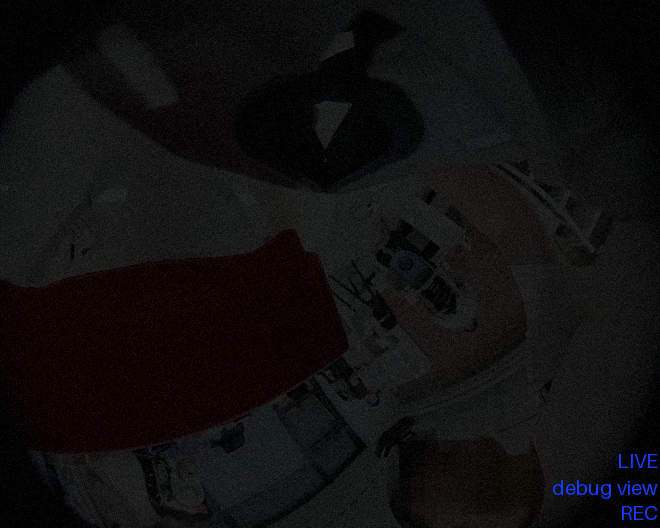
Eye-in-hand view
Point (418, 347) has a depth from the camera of 8 feet.
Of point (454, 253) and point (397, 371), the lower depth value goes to point (454, 253).
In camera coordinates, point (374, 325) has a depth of 8 feet.
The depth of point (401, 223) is 7 feet.
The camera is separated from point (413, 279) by 5 feet.
